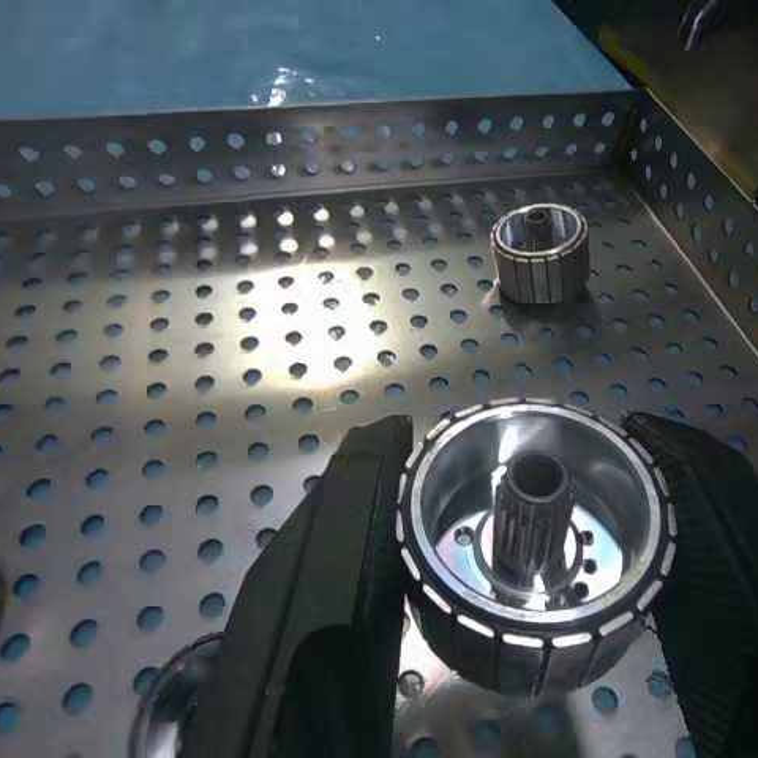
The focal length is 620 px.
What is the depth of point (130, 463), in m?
0.175
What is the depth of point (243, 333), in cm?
20.7
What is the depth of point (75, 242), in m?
0.228
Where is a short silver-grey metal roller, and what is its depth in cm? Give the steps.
Pixel: (539, 240)
Endpoints: (538, 204), (542, 302)
Size in the image = √((542 - 538)² + (302 - 204)²) = 98 px
Actual size ≈ 3.6 cm
Distance = focal length · actual size / size in the image = 620 · 3.6 / 98 = 22.8 cm
